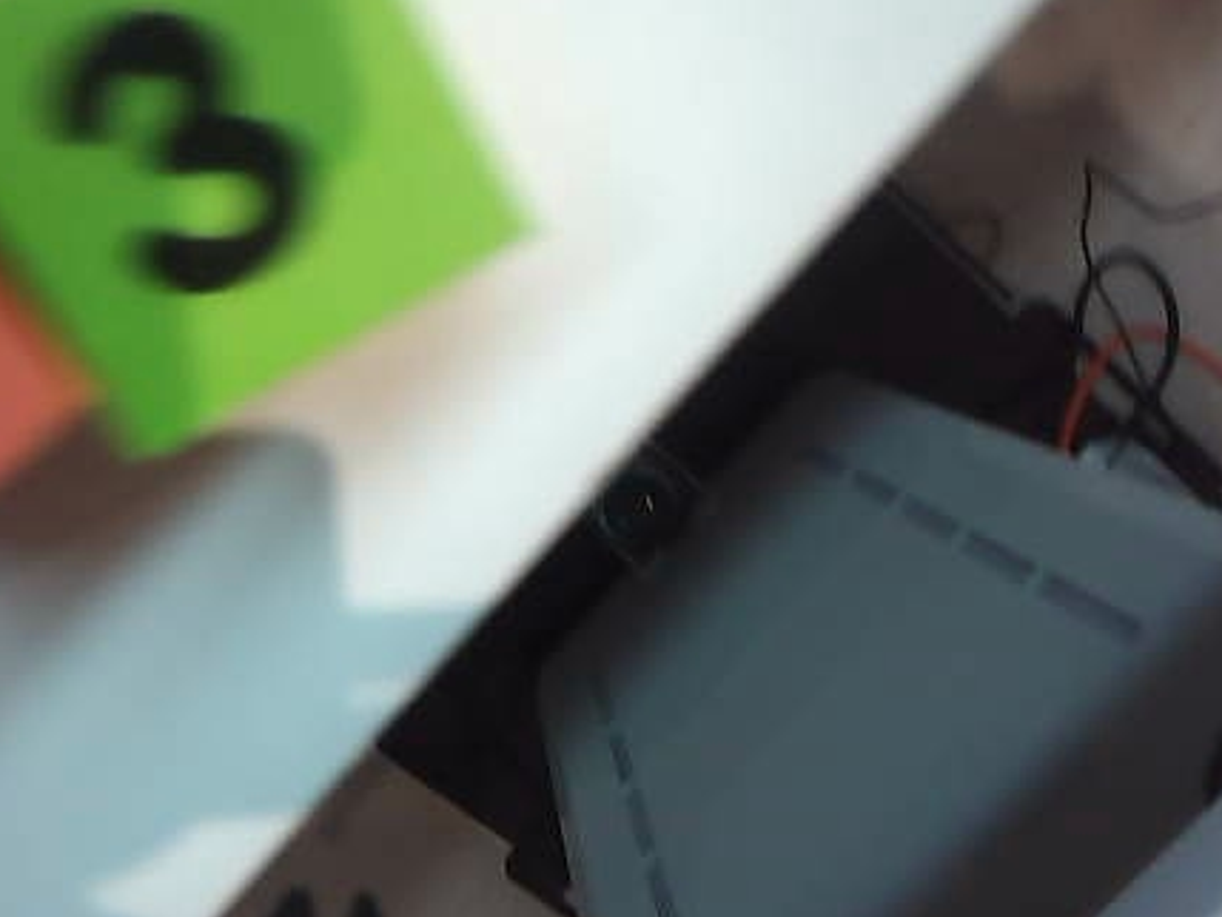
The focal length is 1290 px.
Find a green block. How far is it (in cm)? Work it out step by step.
Location: (195, 123)
Opposite edges: (8, 263), (408, 21)
Size in the image = sqrt((408 - 8)^2 + (263 - 21)^2) = 468 px
Physical size: about 4.8 cm
Depth = focal length * physical size / size in the image = 1290 * 4.8 / 468 = 13.2 cm
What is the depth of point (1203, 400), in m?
1.035
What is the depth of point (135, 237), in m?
0.133
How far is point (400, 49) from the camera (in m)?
0.132
